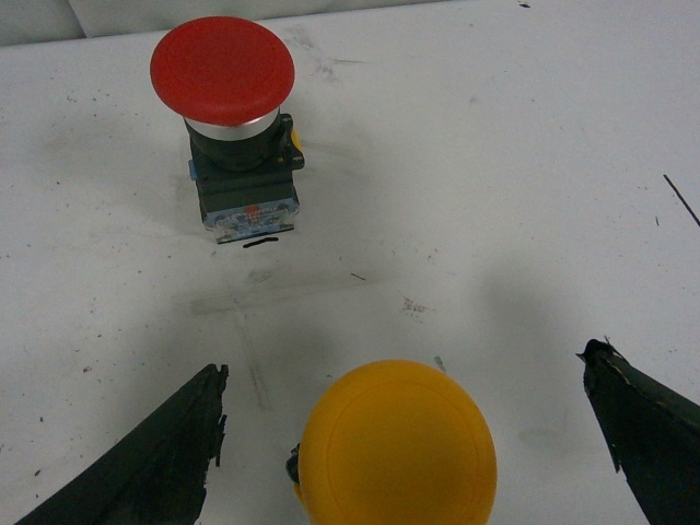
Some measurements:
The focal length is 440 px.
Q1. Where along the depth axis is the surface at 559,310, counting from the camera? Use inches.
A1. 7.3 in or so.

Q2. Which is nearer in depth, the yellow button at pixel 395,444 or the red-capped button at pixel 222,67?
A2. The nearer one is the yellow button.

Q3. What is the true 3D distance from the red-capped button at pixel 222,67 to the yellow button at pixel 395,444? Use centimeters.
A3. Roughly 10.9 cm in a straight line.

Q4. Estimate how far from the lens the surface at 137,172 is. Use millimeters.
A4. Looks like 190 mm.

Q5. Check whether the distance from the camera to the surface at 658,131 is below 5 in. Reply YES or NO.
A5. NO.

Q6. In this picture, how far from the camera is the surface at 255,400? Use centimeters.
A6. 15.6 cm, roughly.

